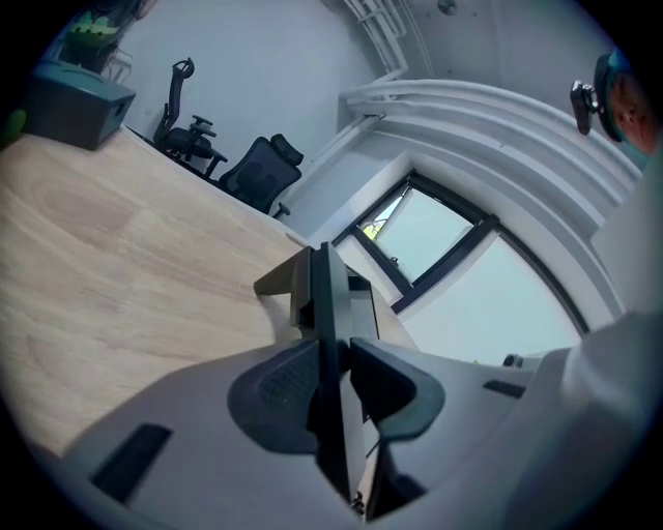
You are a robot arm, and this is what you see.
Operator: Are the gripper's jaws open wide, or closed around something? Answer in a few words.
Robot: Closed around something
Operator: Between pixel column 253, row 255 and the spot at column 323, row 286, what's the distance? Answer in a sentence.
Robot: That's roughly 15.7 cm.
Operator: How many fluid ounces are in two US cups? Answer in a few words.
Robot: 16 fluid ounces
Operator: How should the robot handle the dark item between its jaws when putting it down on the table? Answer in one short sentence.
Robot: Lower it slowly and let go only once it rests steadily on the table.
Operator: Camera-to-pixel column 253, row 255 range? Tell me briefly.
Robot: Approximately 21.6 cm.
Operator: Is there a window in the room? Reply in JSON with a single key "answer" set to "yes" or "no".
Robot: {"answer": "yes"}
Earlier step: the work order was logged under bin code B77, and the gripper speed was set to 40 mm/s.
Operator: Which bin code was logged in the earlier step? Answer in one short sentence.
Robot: The bin code logged was B77.
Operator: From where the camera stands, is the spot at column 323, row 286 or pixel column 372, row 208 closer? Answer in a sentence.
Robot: The closer one is the spot at column 323, row 286.
